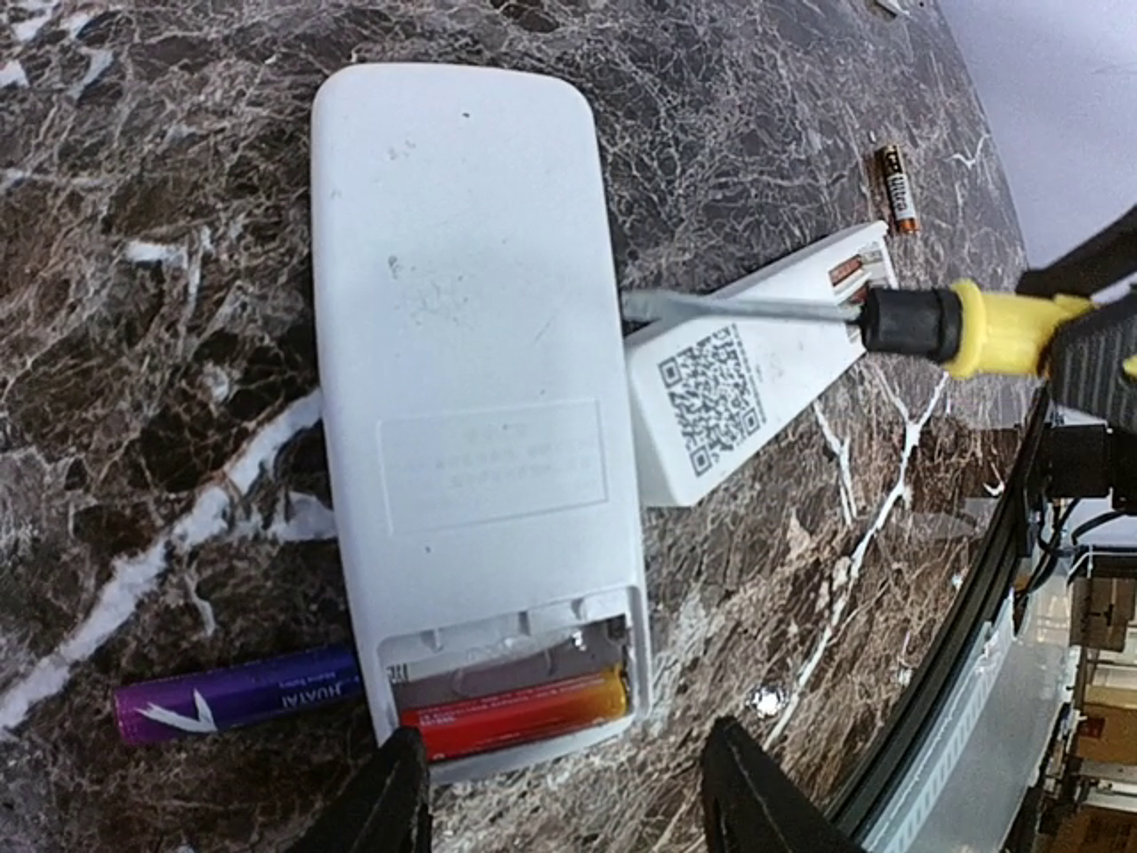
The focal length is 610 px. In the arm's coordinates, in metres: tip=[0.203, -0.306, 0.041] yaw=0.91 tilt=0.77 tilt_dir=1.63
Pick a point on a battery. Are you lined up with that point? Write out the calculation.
Battery: at (526, 715)
Where the gripper would land if lowered vertically: (530, 730)
Error right in the image ≈ -0.001 m
Error up in the image ≈ 0.003 m
Image right, in the arm's axes = (cos(yaw), sin(yaw)) = (cos(0.91), sin(0.91)) = (0.614, 0.790)
Image up, in the arm's axes = (-sin(yaw), cos(yaw)) = (-0.790, 0.614)
Move = error right × image right + error up × image up = -0.001 × (0.614, 0.790) + 0.003 × (-0.790, 0.614) = (-0.003, 0.001) m
New position = tip + move = (0.203, -0.306) + (-0.003, 0.001) = (0.200, -0.305) m
Length of the move = √((-0.003)² + 0.001²) = 0.003 m
Lined up (within 0.02 m)? 0.003 < 0.02, so yes
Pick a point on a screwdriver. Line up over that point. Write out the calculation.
Screwdriver: at (962, 327)
Where the gripper would land if lowered vertically: (530, 730)
Error right in the image ≈ 0.060 m
Error up in the image ≈ 0.071 m
Image right, in the arm's axes = (cos(yaw), sin(yaw)) = (cos(0.91), sin(0.91)) = (0.614, 0.790)
Image up, in the arm's axes = (-sin(yaw), cos(yaw)) = (-0.790, 0.614)
Move = error right × image right + error up × image up = 0.060 × (0.614, 0.790) + 0.071 × (-0.790, 0.614) = (-0.019, 0.091) m
New position = tip + move = (0.203, -0.306) + (-0.019, 0.091) = (0.184, -0.215) m
Length of the move = √((-0.019)² + 0.091²) = 0.093 m
Lined up before moving (within 0.02 m)? 0.093 ≥ 0.02, so no
